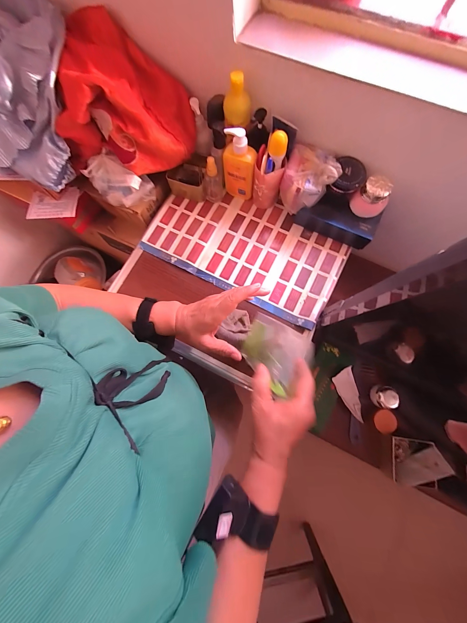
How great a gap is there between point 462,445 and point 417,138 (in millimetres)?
715

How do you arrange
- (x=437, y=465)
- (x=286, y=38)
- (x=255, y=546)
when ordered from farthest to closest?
1. (x=437, y=465)
2. (x=286, y=38)
3. (x=255, y=546)

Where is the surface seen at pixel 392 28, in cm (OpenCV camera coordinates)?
(25.1, -44.9, 35.6)

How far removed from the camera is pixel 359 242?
22.46 inches

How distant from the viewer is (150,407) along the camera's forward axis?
22.2 centimetres

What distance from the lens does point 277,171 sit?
1.619ft

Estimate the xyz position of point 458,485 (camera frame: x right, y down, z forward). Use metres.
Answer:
(0.534, 0.410, 0.597)

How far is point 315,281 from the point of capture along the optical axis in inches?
22.61

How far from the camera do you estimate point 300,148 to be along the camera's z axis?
505 mm

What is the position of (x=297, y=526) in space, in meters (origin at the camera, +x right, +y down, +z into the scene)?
(0.274, 0.920, 1.084)

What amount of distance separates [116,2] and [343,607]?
4.986ft

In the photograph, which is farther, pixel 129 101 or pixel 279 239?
pixel 279 239

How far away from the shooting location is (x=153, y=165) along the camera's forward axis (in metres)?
0.533

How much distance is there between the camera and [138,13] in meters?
0.382

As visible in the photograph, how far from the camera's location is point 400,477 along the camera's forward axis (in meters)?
0.596

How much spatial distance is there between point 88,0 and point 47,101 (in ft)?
0.627

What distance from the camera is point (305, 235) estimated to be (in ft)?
1.947

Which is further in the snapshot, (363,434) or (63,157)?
(363,434)

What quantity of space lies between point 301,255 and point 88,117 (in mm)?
535

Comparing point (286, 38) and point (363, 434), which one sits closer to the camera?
point (286, 38)

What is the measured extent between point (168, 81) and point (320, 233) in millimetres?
469

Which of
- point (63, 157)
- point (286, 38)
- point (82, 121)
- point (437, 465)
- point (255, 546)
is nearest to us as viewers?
point (255, 546)
